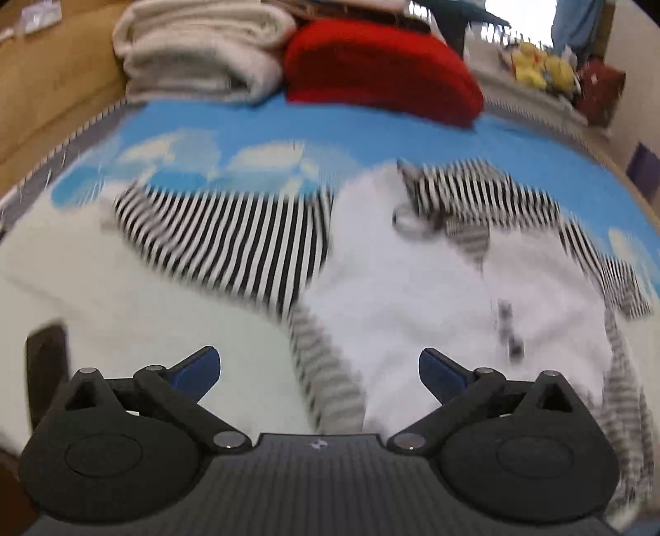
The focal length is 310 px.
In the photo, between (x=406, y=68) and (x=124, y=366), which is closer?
(x=124, y=366)

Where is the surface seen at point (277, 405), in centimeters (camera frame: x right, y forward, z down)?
(-4.3, 27.4, 12.2)

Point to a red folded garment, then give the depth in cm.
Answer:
(380, 70), 68.8 cm

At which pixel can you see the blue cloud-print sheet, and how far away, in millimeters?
(231, 136), 631 millimeters

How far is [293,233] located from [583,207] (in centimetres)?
77.4

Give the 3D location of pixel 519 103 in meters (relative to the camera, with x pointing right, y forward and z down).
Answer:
(0.923, 1.050, -0.811)

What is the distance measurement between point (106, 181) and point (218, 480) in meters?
0.675

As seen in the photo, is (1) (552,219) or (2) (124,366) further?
(1) (552,219)

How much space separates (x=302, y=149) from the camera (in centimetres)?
59.5

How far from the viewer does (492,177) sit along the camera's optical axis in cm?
49.6

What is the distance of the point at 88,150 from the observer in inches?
23.52

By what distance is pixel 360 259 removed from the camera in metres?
0.398

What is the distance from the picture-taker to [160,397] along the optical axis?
74 millimetres

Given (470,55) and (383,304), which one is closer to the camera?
(383,304)

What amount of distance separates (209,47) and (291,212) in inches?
24.95

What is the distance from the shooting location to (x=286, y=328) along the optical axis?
0.331 m

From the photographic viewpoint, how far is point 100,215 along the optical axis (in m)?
0.437

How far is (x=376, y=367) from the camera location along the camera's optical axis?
302 millimetres

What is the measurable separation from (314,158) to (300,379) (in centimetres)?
43.8
